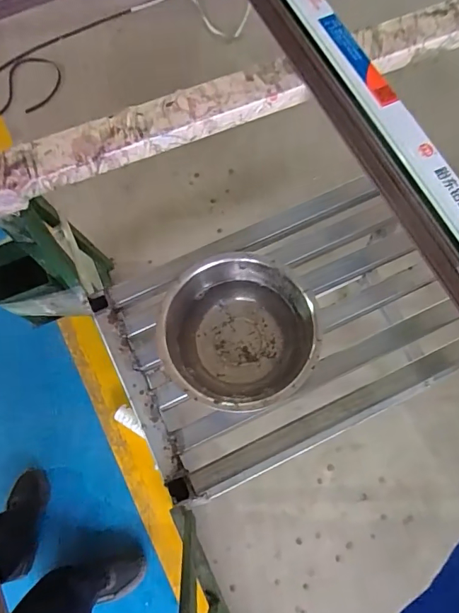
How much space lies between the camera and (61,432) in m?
1.284

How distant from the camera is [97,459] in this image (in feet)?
4.103

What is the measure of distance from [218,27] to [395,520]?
5.967 ft

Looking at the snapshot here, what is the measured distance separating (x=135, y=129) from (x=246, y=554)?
3.413 ft

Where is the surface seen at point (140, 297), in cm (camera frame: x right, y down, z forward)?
(-12.9, -1.2, 65.6)

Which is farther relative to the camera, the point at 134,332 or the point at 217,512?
the point at 217,512

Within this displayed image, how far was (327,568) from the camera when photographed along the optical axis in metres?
1.114

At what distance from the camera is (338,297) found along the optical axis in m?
0.637

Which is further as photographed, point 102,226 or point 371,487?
point 102,226

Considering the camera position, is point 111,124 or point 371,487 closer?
point 111,124

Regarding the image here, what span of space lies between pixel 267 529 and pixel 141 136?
3.297ft

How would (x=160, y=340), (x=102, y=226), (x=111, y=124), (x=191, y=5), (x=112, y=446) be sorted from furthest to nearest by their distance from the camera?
(x=191, y=5)
(x=102, y=226)
(x=112, y=446)
(x=111, y=124)
(x=160, y=340)

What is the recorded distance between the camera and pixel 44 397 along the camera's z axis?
1321mm

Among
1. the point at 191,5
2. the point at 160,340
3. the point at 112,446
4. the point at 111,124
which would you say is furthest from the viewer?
the point at 191,5

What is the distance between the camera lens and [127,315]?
2.147 ft

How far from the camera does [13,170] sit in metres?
0.604

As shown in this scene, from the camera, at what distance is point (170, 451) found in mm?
567

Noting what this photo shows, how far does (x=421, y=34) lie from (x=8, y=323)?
4.164ft

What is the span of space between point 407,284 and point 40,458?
43.36 inches

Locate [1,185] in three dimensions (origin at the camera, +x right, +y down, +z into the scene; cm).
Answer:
(-29.9, -15.7, 60.4)

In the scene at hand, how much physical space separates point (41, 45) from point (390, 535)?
210.0 cm

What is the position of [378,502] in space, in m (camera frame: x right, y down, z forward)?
(0.401, 0.531, 1.177)

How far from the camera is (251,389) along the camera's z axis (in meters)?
0.573
